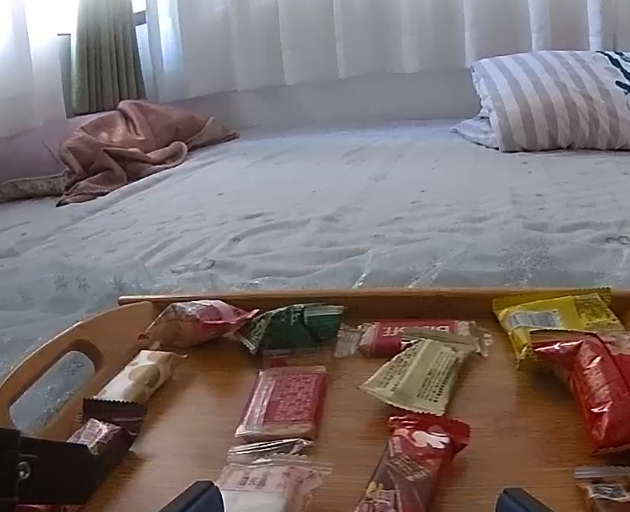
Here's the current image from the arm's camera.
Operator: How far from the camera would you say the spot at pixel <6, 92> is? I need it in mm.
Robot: 1335 mm
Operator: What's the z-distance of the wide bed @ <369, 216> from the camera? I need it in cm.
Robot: 64.9 cm
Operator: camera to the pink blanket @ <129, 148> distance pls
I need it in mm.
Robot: 1172 mm
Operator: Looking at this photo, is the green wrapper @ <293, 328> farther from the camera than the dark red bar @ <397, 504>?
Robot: yes
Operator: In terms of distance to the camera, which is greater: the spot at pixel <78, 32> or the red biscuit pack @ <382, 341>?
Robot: the spot at pixel <78, 32>
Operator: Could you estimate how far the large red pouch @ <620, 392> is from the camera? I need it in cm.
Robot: 21.4 cm
